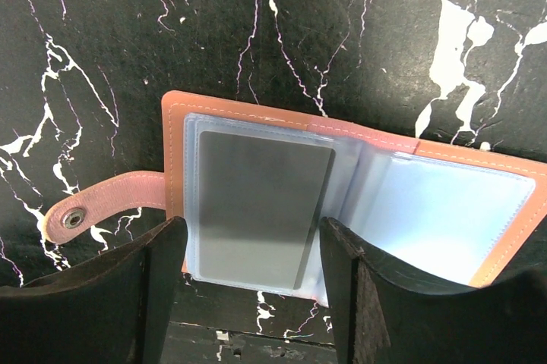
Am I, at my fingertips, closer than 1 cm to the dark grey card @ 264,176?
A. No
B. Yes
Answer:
A
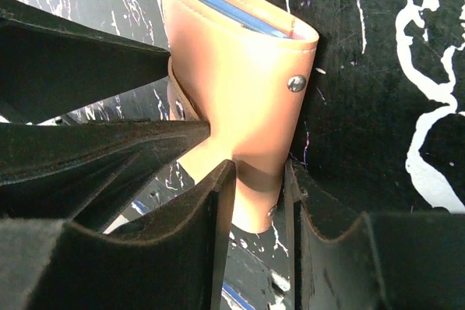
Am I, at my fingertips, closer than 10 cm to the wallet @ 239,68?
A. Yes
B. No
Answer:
A
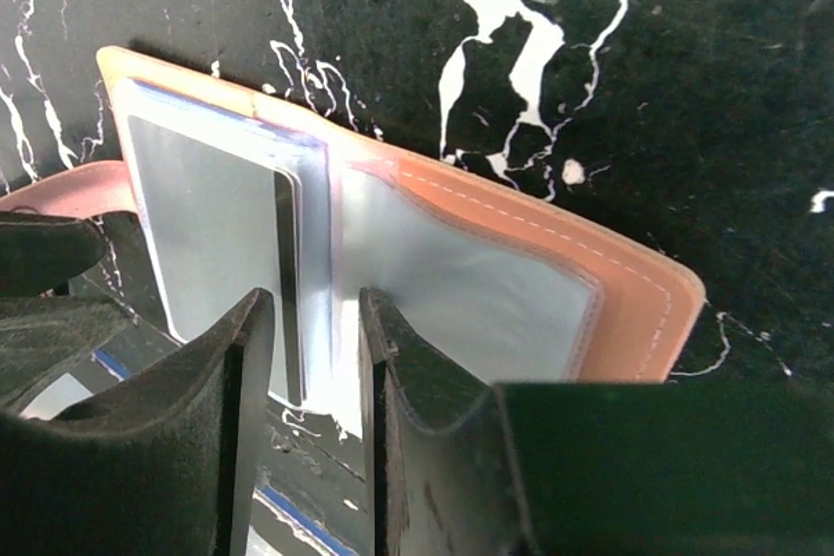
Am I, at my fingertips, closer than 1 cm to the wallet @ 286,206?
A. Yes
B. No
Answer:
B
